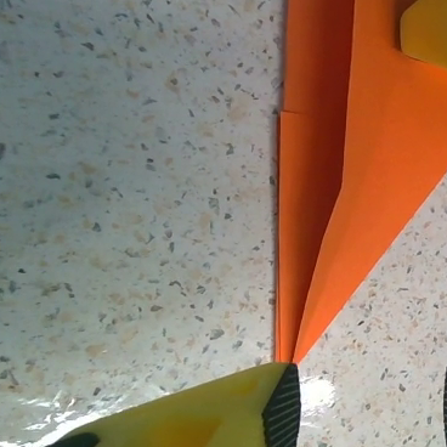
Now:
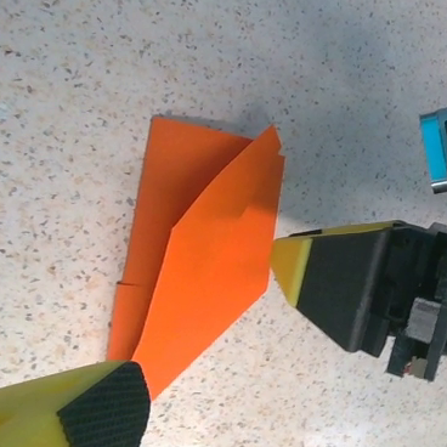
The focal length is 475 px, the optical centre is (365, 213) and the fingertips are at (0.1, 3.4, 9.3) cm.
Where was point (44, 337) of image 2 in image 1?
[179, 198]
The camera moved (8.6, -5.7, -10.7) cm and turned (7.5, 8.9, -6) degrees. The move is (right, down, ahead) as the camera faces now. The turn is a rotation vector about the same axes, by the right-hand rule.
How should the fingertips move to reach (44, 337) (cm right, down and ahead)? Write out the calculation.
Same point in image 1: (179, 198)
Lens distortion: small
Without the rotation = (179, 198) rotated by (-7.5, -8.9, 6) degrees = (87, 237)
Disparity in y = 237 - 337 = -100 px
Pixels from centre = 237 - 213 = 24 px
Depth = (focal length * move down - pixels from centre * move ahead) / disparity = (475 * (-5.7) - 24 * (-10.7)) / (-100) = (-2707.5 - (-256.8)) / (-100) = -2450.7 / (-100) = 24.5 cm
Right of the camera ~ -16.8 cm
Down from the camera ~ 6.5 cm
From the fingertips = (right, down, depth) - fingertips = (-16.8, 6.5, 24.5) - (0.1, 3.4, 9.3) = (-16.9, 3.1, 15.2) cm
If I closed now, would that point be between the fingertips? no
